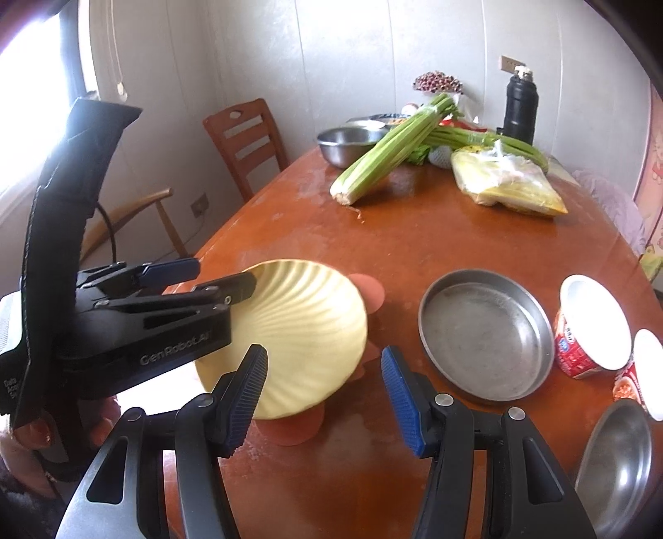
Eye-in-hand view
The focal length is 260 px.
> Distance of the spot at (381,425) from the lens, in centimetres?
16.4
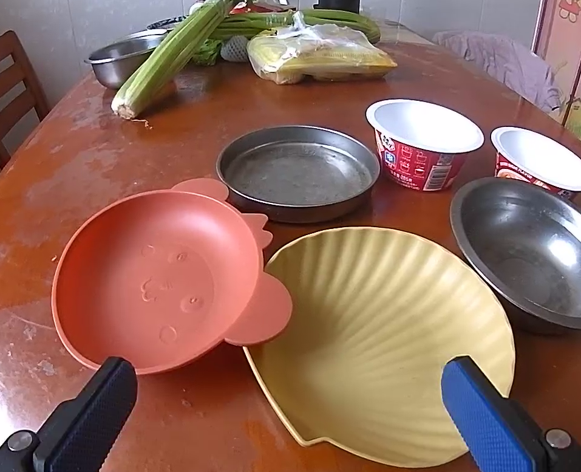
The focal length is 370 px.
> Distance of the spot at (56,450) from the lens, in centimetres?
6.0
